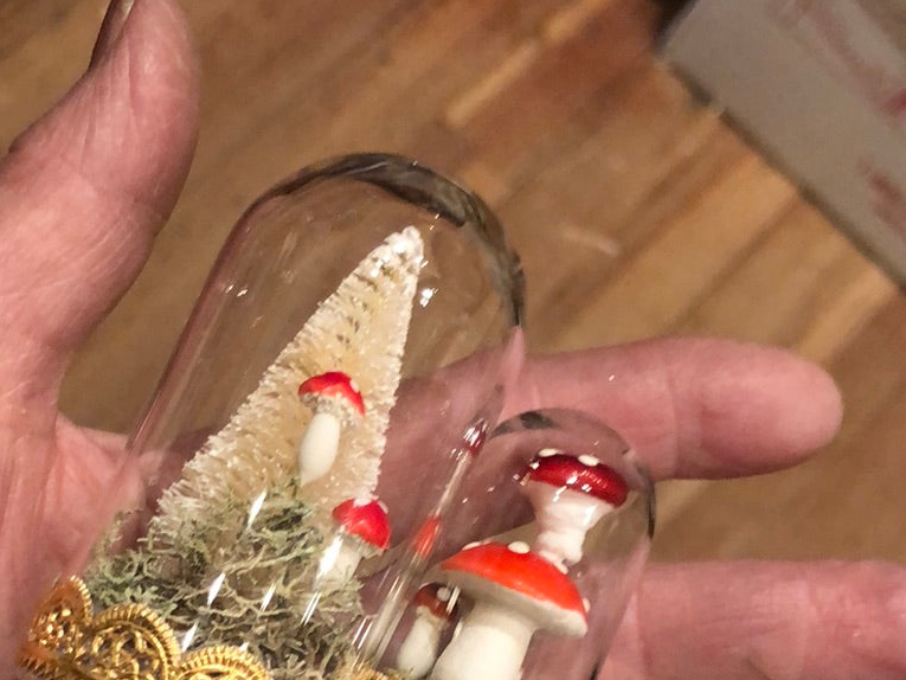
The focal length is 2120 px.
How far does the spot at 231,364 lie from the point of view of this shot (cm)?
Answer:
30.3 cm
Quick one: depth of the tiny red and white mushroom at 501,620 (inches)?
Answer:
10.7 in
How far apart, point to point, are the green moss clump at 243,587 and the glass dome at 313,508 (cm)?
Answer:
1.5 cm
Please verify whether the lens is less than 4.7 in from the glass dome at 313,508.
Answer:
no
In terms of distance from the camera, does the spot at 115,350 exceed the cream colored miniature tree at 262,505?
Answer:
yes
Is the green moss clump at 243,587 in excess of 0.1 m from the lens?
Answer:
yes
